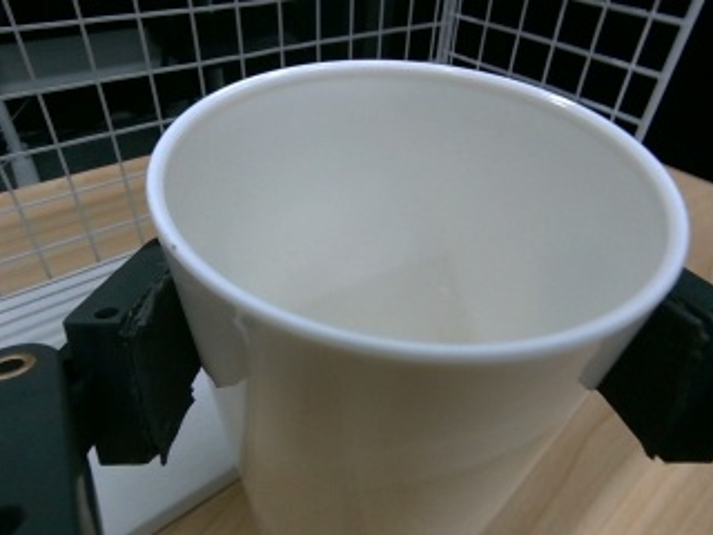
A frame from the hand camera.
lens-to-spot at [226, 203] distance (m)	0.099
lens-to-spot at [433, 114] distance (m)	0.114
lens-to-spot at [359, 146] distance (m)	0.117
